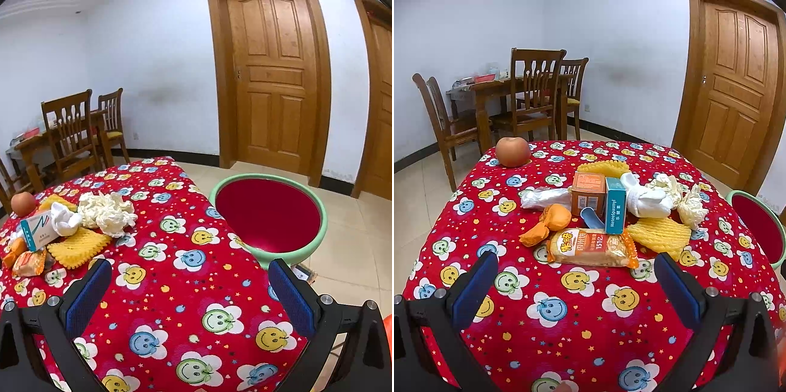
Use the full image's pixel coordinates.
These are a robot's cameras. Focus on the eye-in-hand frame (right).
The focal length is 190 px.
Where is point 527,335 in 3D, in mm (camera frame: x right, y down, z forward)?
(-54, 126, 126)

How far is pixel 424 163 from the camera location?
59.47 inches

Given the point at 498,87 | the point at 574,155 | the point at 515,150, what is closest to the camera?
the point at 515,150

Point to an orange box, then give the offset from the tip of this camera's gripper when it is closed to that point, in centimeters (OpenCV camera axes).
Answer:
[588,193], offset (0.7, -4.1, 10.8)

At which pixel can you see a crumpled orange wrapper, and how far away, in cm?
(546,225), 21.0 cm

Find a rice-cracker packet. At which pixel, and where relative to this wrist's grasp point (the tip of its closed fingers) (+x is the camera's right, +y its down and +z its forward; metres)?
(590, 247), offset (0.010, 0.017, 0.061)

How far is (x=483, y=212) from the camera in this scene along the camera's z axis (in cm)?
24.8

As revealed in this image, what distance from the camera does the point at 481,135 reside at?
3.354 feet

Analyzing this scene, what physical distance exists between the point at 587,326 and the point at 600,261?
70 mm

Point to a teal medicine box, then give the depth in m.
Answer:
(615,205), 0.189 m

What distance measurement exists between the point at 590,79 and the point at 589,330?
7.623ft

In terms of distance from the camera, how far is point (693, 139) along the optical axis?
164.9 cm

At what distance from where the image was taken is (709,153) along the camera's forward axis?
1583 millimetres

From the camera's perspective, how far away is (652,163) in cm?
42.7

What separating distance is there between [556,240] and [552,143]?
33.3 centimetres

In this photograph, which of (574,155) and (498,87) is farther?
(498,87)

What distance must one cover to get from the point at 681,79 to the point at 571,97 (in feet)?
3.631

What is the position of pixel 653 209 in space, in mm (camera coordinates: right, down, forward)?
(78, 16, 217)

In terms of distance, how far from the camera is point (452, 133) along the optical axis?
4.367 ft

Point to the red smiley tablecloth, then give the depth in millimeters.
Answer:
(573, 313), 150 millimeters

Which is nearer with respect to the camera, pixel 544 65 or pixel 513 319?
pixel 513 319

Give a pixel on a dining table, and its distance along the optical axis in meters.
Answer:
(500, 88), 0.928 meters

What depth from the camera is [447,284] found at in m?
0.145
